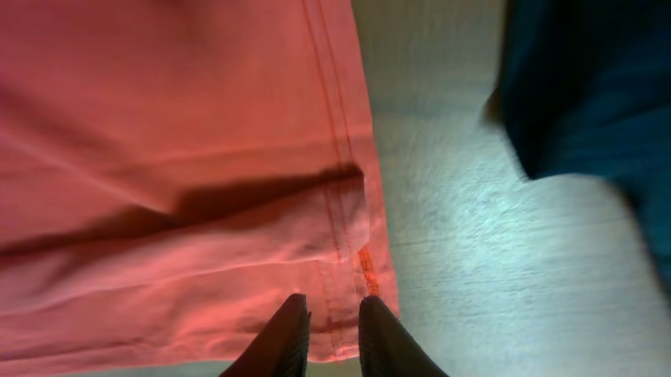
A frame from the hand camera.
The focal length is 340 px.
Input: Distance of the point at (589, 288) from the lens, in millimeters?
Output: Depth: 211 mm.
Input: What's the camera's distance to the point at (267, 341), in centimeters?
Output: About 6.5 cm from the camera.
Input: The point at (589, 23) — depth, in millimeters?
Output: Roughly 120 mm from the viewpoint.
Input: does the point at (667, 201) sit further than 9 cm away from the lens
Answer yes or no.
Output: Yes
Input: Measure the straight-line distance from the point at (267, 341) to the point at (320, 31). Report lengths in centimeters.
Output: The distance is about 11.9 cm.
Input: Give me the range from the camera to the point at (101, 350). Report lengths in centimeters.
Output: It's 23.9 cm away.
